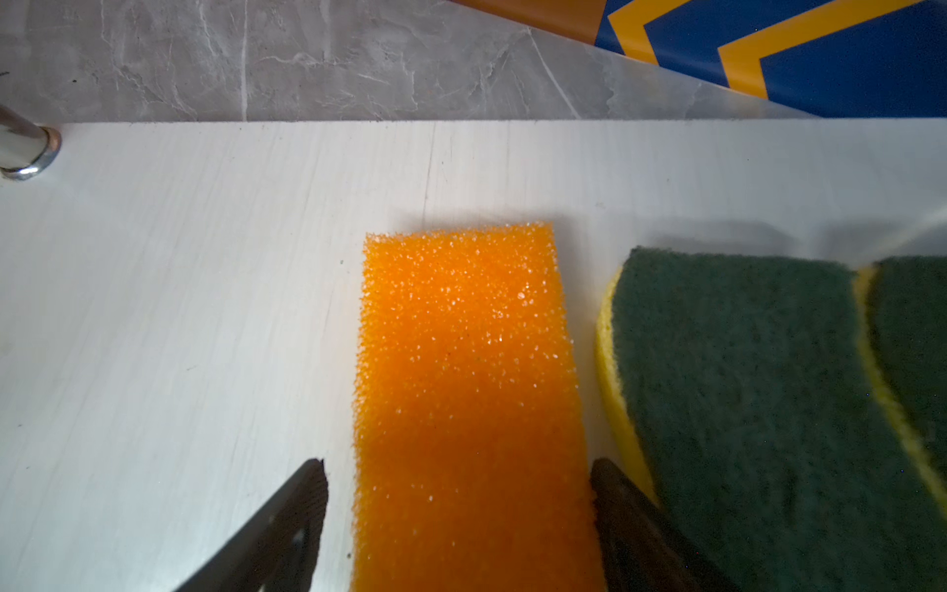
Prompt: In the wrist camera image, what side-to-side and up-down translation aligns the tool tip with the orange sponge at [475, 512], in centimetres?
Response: 0.3 cm right; 0.5 cm down

